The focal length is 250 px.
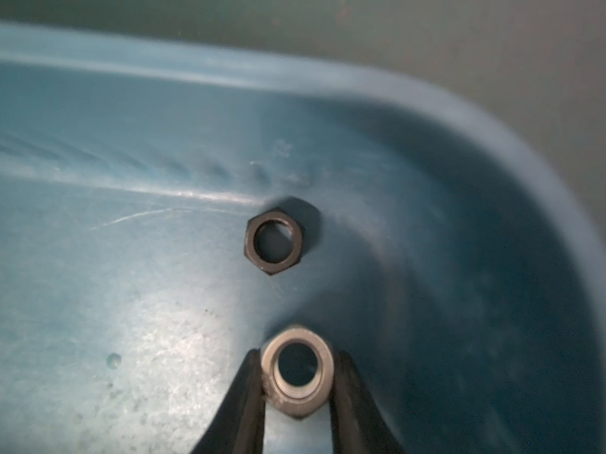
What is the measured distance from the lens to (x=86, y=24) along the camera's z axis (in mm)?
101

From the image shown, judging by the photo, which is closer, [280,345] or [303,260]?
[280,345]

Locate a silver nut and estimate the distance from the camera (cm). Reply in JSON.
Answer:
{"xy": [275, 386], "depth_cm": 7.5}

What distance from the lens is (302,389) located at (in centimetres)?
7.4

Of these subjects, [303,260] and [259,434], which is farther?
[303,260]

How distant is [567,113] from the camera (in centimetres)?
11.5

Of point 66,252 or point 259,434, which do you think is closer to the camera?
point 259,434

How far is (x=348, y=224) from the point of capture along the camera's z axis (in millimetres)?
102

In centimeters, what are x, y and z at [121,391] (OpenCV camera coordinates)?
(-7.2, 6.0, 9.8)

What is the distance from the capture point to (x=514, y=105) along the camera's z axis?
0.374ft

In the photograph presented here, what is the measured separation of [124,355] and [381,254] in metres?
0.109

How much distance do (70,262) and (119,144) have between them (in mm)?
49

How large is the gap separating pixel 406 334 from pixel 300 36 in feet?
0.412

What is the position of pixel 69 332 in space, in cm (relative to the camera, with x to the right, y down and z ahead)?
(-9.1, 3.8, 9.6)

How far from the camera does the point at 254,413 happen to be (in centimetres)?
6.3

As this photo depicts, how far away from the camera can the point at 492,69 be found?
114 mm

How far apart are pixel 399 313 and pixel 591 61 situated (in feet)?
0.439

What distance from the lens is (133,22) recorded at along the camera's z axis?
0.337ft
